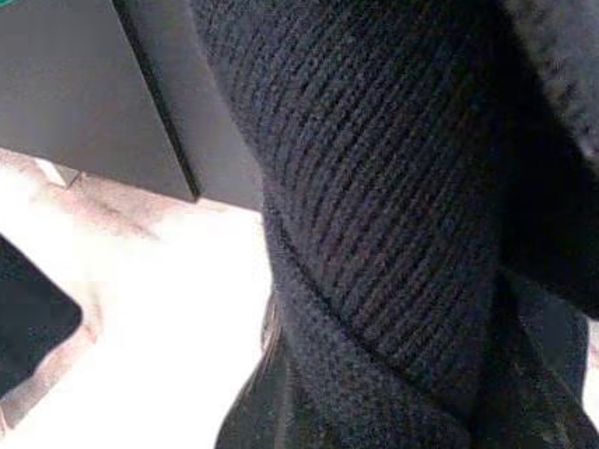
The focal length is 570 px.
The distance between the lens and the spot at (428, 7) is 0.055 metres.
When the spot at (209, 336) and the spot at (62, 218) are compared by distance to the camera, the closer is the spot at (209, 336).
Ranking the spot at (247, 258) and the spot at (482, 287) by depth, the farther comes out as the spot at (247, 258).
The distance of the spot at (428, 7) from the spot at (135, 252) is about 0.996 metres.
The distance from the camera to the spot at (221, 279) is 0.961 metres.
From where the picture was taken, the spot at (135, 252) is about 1.004 metres away.
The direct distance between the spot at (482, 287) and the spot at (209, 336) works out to 0.882 metres.
